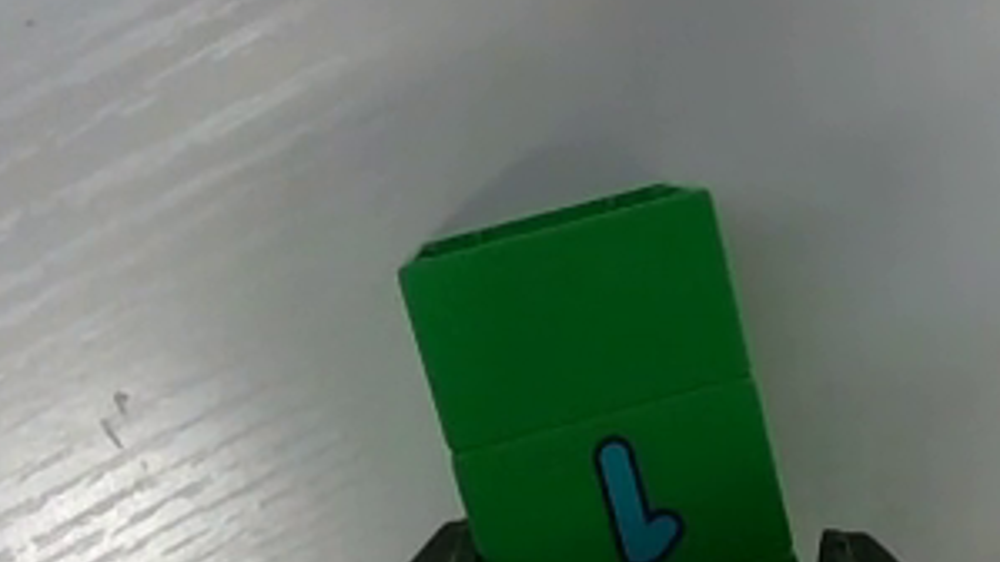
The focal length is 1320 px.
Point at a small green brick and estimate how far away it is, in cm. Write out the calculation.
Location: (533, 493)
Edge pixels: (480, 550), (773, 468)
Size in pixels = sqrt((773 - 480)^2 + (550 - 468)^2) = 304 px
True size: about 3.0 cm
Distance from the camera = focal length * true size / size in pixels = 1320 * 3.0 / 304 = 13.0 cm
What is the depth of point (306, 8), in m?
0.150
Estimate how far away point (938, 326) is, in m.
0.166
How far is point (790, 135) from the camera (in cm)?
15.9
